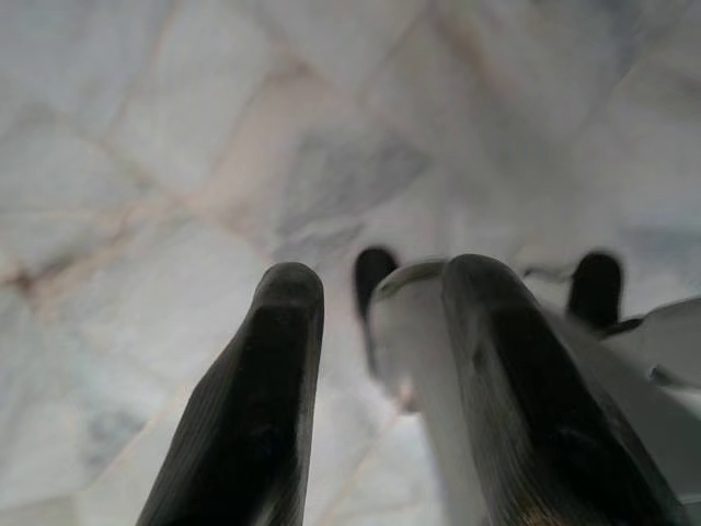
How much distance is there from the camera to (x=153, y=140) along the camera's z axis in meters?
0.634

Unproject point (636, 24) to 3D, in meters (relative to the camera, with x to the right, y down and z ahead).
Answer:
(0.404, -0.339, 0.636)

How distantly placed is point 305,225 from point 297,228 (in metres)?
0.012

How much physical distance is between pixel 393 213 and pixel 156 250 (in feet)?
1.137

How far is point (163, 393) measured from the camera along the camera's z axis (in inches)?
25.80

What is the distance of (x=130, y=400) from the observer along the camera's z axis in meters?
0.656

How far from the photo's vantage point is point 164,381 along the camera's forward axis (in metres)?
0.654

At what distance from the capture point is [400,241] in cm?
64.3

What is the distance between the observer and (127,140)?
2.080ft

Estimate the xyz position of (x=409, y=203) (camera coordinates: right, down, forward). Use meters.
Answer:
(0.078, -0.083, 0.640)

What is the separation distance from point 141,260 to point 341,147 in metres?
0.330

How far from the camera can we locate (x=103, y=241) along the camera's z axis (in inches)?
25.30

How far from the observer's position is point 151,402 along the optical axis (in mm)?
656

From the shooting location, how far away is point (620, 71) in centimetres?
64.4

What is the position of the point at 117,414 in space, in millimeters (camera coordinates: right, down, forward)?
(-350, 227, 658)

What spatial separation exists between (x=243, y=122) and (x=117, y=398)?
44.4 centimetres

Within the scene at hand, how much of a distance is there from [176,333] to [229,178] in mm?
239

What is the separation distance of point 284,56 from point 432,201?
29.2 centimetres
